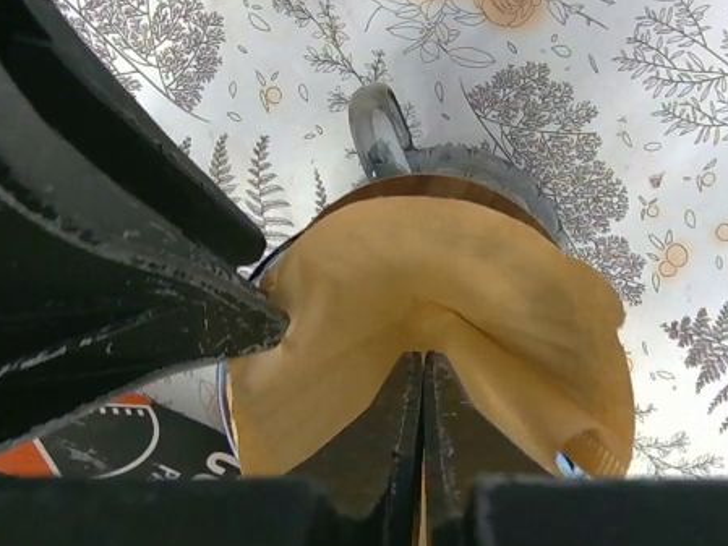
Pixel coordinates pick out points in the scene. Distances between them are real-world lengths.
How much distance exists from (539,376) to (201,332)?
77 mm

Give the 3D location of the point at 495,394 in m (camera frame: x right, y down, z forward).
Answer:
(0.031, 0.028, 0.146)

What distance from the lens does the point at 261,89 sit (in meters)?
0.301

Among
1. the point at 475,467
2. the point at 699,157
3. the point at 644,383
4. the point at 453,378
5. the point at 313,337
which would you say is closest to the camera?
the point at 475,467

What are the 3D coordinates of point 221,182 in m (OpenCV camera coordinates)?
(-0.068, -0.043, 0.313)

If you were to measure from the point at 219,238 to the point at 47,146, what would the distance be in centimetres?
7.0

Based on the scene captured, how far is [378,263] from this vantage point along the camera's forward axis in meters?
0.148

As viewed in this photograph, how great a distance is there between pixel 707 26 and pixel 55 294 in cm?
27.6

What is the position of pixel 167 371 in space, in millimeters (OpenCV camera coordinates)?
(-42, 22, 142)

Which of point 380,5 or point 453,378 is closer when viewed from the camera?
point 453,378

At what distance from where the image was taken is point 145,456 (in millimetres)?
300

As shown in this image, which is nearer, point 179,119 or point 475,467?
point 475,467

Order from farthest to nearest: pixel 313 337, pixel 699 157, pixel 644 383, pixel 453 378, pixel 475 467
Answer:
pixel 644 383 → pixel 699 157 → pixel 313 337 → pixel 453 378 → pixel 475 467

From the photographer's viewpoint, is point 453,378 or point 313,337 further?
point 313,337

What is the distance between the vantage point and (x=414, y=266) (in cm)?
14.7

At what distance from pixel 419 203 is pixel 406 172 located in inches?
3.15

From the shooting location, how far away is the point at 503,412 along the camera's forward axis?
0.471ft

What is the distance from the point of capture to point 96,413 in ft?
1.032

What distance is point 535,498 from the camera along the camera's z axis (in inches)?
1.25

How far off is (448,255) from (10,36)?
90 millimetres

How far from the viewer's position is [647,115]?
276mm

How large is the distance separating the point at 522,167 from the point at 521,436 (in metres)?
0.177

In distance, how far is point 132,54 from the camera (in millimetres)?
307
